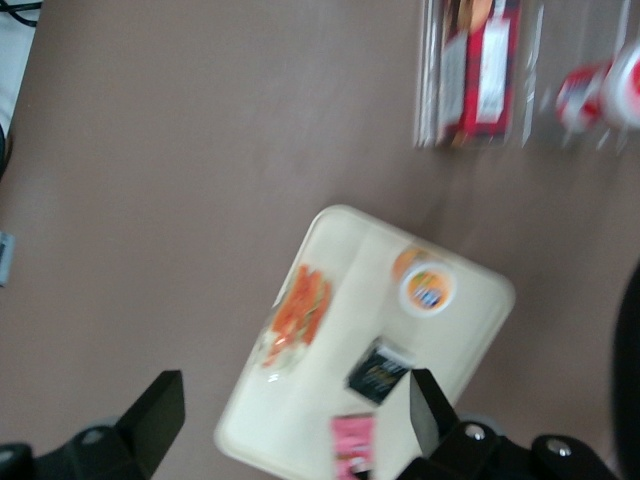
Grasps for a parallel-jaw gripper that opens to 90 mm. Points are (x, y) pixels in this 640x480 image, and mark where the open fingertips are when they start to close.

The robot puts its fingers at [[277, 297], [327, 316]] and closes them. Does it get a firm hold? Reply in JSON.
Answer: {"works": true}

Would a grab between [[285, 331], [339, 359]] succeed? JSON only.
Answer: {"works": false, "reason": "finger_hits_object"}

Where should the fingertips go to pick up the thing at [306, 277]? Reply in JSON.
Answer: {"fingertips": [[271, 300], [327, 326]]}

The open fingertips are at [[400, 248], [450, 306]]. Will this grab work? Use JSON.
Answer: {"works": true}

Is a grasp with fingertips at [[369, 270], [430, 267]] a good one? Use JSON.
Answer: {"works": false, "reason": "finger_hits_object"}

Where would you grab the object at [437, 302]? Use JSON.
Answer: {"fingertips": [[391, 299], [452, 261]]}

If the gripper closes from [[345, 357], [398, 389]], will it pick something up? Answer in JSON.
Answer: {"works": true}

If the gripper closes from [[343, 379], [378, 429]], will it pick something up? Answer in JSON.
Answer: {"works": false, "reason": "finger_hits_object"}

